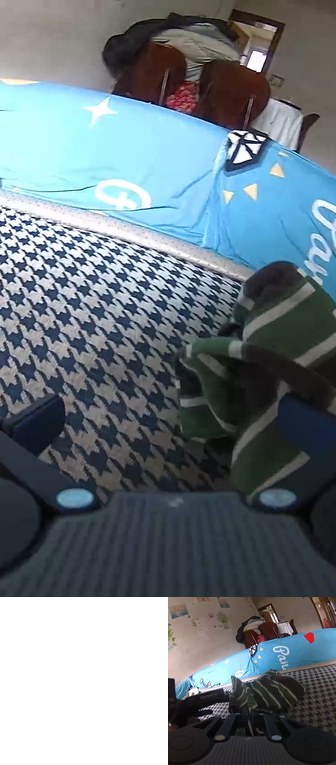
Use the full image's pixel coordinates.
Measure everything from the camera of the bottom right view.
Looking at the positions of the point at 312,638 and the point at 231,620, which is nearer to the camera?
the point at 312,638

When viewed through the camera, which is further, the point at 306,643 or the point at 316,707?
the point at 306,643

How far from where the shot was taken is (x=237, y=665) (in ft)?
1.948

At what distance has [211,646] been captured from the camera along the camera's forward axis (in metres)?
1.388

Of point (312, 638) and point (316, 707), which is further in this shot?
point (312, 638)

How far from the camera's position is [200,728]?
6.5cm

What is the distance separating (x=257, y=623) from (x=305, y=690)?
5.355ft

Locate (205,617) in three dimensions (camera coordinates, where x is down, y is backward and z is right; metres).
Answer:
(-1.138, -1.292, -0.795)

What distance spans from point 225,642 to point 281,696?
1633mm

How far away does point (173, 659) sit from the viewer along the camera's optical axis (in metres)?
0.912

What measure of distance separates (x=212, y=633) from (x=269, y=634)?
998 mm

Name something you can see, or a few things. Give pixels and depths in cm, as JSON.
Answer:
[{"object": "bunched striped shirt", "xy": [268, 692], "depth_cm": 29.1}]

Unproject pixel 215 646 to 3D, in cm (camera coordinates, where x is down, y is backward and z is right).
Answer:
(-58.1, -144.7, -59.5)

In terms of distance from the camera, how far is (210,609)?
1.359 m

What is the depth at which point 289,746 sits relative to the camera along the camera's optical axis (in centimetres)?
4.4

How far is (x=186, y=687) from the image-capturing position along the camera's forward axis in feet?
2.501

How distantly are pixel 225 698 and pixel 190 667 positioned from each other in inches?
48.08

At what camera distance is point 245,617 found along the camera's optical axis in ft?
7.147
